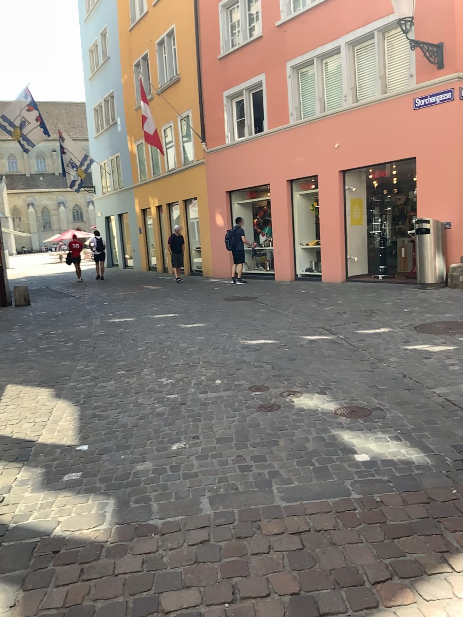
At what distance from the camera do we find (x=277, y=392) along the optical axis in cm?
412

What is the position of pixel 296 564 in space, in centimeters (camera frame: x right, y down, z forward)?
(25, 99, 198)

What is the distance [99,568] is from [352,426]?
1.83 m

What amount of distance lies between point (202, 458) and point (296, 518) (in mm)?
825

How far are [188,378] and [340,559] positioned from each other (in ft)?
9.52

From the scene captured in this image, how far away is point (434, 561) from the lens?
1951 mm

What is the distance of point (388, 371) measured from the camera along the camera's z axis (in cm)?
450

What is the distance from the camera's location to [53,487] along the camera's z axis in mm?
2828

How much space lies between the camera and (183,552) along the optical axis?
83.3 inches

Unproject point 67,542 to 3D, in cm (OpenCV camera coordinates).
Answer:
(-73, 104, 228)

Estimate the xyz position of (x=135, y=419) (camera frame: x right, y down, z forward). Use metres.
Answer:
(-0.71, 0.82, 3.74)

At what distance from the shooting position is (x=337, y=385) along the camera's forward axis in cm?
417

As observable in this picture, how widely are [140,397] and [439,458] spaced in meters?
2.38

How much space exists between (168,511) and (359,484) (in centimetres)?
95

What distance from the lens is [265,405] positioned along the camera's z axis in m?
3.86

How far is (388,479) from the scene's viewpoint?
2613 mm

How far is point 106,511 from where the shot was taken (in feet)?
8.22
